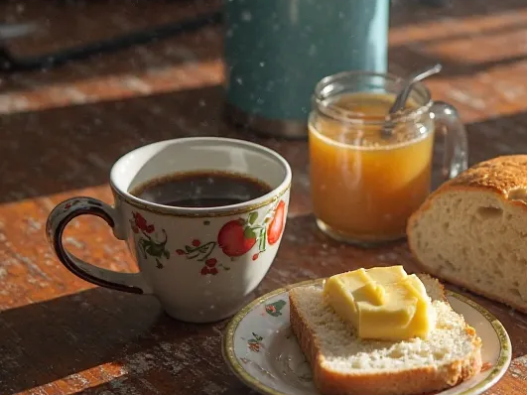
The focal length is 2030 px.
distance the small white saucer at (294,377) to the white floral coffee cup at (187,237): 10 cm
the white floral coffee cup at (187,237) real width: 13 cm
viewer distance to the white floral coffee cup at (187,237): 109 cm
